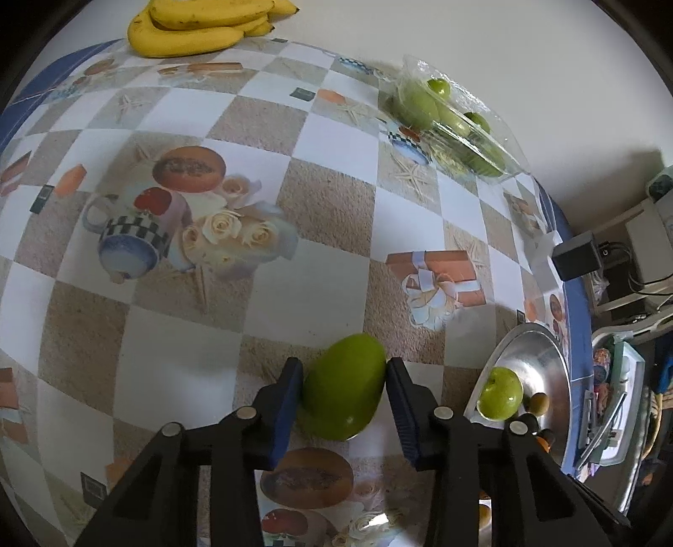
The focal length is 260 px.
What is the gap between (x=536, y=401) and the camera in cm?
19.2

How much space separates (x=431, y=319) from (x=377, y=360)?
74mm

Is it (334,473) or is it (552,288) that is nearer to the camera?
(334,473)

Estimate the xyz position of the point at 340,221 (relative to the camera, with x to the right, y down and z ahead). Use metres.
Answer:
(-0.001, -0.049, 0.165)

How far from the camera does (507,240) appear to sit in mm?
254

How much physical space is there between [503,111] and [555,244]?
0.782 ft

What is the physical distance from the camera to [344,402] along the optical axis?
10.7 cm

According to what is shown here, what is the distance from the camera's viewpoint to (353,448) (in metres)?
0.131

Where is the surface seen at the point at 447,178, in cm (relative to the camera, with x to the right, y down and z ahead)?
(11.0, -12.1, 23.1)

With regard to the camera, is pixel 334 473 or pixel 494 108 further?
pixel 494 108

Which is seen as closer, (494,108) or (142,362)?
(142,362)

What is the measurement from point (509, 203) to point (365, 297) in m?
0.284

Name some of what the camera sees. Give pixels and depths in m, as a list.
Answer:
- green fruit (343, 386): 0.108 m
- counter (294, 235): 0.150 m

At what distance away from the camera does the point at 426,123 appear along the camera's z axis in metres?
0.221

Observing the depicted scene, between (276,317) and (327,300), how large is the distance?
0.031m

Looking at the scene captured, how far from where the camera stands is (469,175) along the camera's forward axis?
0.255m

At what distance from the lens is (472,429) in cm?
6.7

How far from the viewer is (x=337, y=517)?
113 mm
